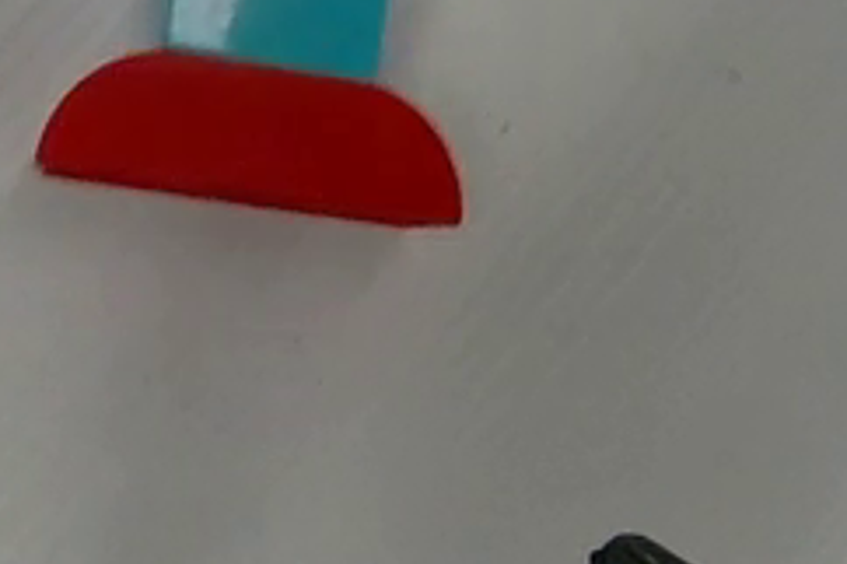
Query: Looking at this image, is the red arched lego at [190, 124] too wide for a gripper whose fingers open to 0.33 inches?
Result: Yep
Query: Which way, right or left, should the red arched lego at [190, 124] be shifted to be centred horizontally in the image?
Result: Right
